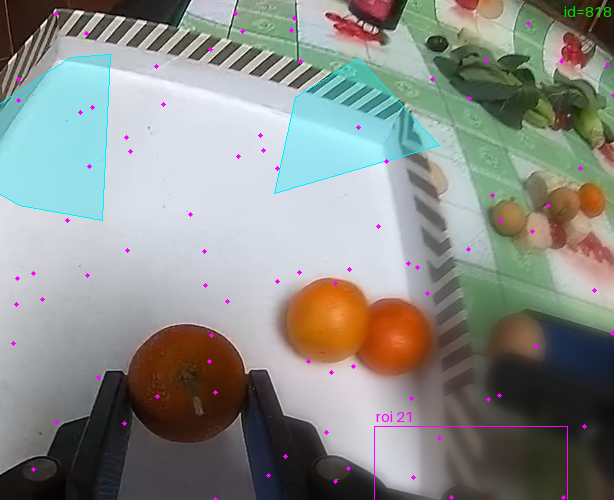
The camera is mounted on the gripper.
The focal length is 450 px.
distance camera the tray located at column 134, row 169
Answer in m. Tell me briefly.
It's roughly 0.205 metres from the lens.
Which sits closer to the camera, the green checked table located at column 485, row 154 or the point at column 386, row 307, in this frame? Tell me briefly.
Should be the point at column 386, row 307.
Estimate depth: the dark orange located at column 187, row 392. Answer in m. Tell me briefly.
0.101 metres from the camera.
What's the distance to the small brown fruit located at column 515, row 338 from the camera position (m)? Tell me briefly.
Roughly 0.134 metres from the viewpoint.
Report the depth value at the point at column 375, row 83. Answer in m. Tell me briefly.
About 0.356 metres.
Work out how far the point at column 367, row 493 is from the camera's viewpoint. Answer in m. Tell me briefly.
Estimated at 0.074 metres.
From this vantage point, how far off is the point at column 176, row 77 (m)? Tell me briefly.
The point at column 176, row 77 sits about 0.250 metres away.
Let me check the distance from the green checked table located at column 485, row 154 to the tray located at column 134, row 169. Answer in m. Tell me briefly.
roughly 0.279 metres
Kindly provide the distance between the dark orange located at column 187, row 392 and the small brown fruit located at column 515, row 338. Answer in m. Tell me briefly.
Close to 0.103 metres.
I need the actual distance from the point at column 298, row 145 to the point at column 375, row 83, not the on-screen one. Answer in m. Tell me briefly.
Approximately 0.136 metres.
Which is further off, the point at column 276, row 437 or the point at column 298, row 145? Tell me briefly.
That would be the point at column 298, row 145.
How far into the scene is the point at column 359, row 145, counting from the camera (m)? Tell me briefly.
0.287 metres.
